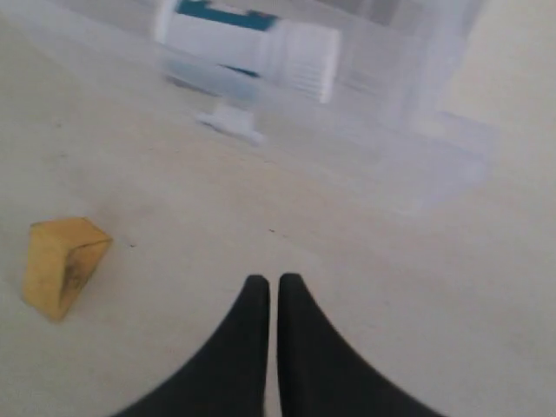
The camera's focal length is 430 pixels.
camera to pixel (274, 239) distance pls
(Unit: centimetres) Its depth is about 33.6 centimetres.
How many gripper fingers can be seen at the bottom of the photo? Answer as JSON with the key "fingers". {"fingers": 2}
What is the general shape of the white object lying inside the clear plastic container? It is roughly cylindrical.
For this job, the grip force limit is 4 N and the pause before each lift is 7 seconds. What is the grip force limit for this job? The grip force limit is 4 N.
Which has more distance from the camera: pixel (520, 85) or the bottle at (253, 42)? Pixel (520, 85) is the more distant one.
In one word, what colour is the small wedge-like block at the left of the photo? Orange
